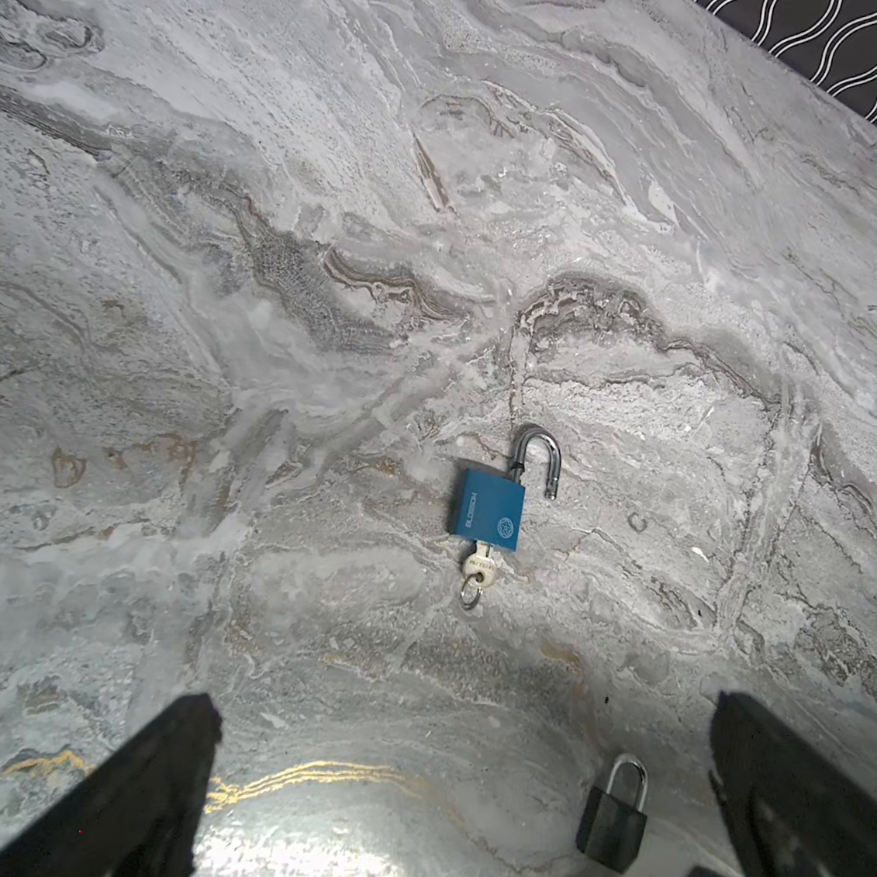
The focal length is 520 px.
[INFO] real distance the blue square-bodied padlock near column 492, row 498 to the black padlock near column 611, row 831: 7 in
